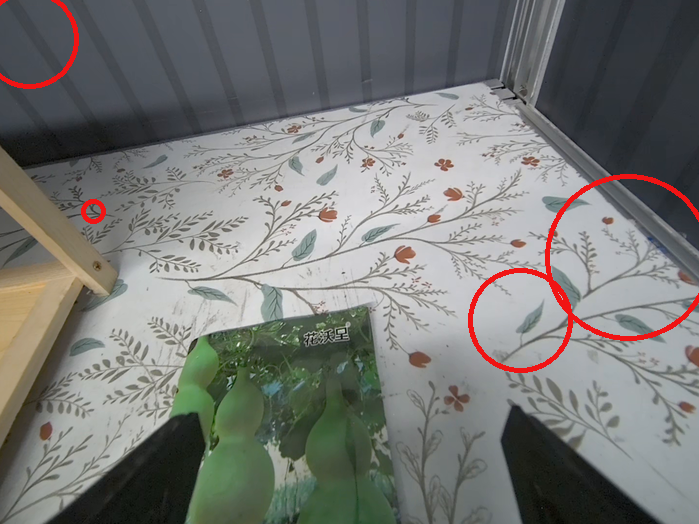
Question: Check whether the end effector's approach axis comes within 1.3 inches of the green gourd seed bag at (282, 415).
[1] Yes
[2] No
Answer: [2]

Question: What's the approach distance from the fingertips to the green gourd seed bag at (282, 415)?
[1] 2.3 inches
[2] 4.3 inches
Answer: [1]

